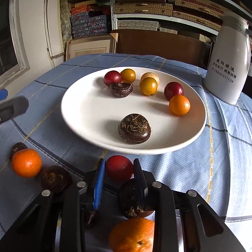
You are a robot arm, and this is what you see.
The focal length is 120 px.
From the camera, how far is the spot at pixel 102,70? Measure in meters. Close to 0.271 m.
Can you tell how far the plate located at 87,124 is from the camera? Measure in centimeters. Somewhere near 17.6 cm.
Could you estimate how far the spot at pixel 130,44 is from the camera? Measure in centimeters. Roughly 95.1 cm.
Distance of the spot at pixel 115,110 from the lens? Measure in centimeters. Close to 20.7 cm.
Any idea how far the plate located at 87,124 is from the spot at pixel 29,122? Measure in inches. Around 6.2 in.
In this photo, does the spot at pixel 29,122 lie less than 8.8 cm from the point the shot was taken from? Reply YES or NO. NO
